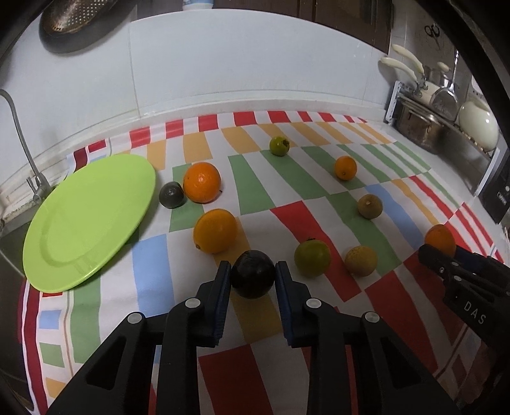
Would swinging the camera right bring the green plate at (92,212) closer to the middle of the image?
No.
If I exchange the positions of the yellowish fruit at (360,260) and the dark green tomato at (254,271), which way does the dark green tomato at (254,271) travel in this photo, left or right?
Right.
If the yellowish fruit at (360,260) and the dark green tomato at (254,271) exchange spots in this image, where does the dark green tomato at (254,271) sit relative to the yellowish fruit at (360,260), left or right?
Right.
